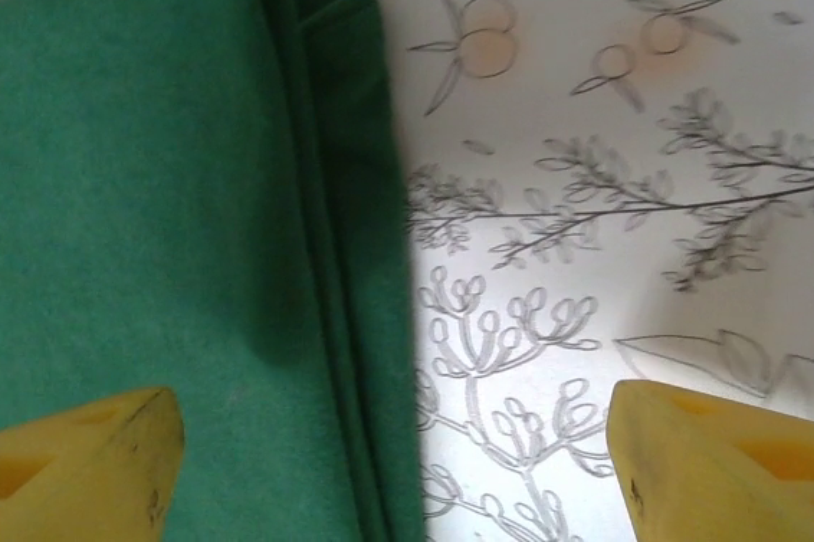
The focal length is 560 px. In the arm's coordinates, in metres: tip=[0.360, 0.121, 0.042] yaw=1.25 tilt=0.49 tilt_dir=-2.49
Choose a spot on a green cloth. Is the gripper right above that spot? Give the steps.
Green cloth: pixel (164, 190)
Going straight down, the gripper lands at: (447, 341)
Offset right in the picture ≈ -0.054 m
Offset up in the picture ≈ 0.034 m
Picture right, in the arm's axes = (cos(yaw), sin(yaw)) = (cos(1.25), sin(1.25)) = (0.315, 0.949)
Picture up, in the arm's axes = (-sin(yaw), cos(yaw)) = (-0.949, 0.315)
Move = offset right × picture right + offset up × picture up = -0.054 × (0.315, 0.949) + 0.034 × (-0.949, 0.315) = (-0.049, -0.041) m
New position = tip + move = (0.360, 0.121) + (-0.049, -0.041) = (0.311, 0.080) m
Distance to move = √((-0.049)² + (-0.041)²) = 0.064 m
Lined up (within 0.02 m)? 0.064 ≥ 0.02, so no
